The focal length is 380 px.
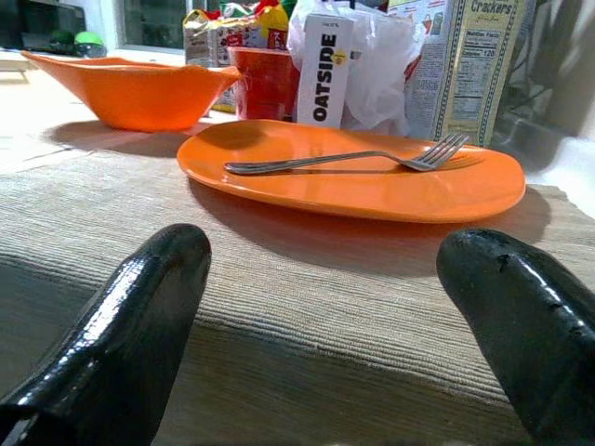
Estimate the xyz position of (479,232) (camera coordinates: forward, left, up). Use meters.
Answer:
(0.090, -0.043, -0.004)

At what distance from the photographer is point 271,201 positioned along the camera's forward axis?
16.9 cm

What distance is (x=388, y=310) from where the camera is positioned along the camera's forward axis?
0.12 m

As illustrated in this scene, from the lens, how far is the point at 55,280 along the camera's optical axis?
0.13 m

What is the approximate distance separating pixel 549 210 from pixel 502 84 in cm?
21.8

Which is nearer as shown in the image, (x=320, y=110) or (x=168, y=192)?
(x=168, y=192)

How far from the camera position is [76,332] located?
6.0 cm

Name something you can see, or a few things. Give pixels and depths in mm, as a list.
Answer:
- plate (372, 182): 244 mm
- fork (424, 162): 285 mm
- Oatside carton (323, 70): 377 mm

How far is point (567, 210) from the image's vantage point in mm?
238

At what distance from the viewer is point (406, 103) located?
0.42 m

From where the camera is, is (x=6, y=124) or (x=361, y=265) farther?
(x=6, y=124)

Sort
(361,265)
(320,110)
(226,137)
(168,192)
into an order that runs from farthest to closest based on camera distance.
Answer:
(320,110) → (226,137) → (168,192) → (361,265)

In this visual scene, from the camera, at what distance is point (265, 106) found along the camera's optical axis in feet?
1.47

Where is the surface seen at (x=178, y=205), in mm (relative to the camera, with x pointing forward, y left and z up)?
(189, 60, 5)

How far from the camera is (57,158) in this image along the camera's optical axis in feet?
0.83

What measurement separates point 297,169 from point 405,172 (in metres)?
0.08

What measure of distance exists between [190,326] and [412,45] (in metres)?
0.36

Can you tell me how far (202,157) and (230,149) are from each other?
42mm
